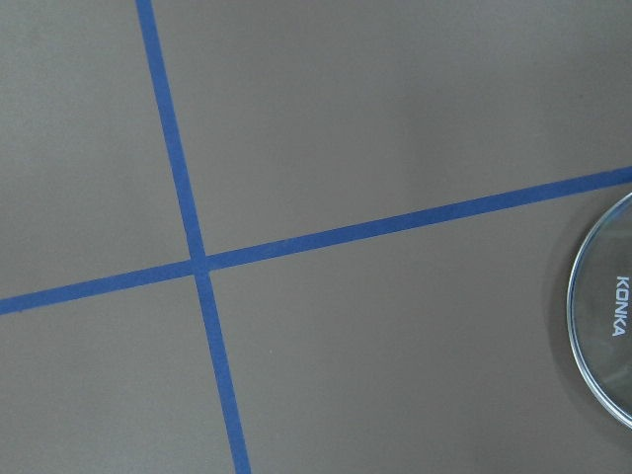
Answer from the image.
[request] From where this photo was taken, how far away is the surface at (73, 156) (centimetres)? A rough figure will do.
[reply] 30
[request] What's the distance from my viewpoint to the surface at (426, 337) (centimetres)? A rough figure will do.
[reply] 30
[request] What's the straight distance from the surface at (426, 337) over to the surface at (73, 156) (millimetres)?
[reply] 260
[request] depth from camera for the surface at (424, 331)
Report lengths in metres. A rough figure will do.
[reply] 0.30
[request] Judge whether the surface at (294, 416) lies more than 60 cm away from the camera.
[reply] No.
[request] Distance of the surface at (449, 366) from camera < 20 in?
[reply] Yes.
